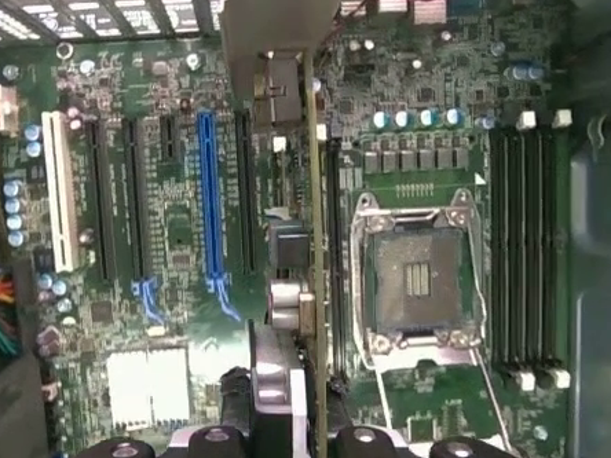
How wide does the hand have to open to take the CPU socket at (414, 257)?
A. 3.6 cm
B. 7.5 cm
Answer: B
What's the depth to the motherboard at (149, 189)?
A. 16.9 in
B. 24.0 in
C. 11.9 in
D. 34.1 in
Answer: C
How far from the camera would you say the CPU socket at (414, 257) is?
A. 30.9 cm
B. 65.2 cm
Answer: A
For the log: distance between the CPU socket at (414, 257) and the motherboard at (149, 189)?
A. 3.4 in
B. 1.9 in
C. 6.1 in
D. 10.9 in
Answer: C
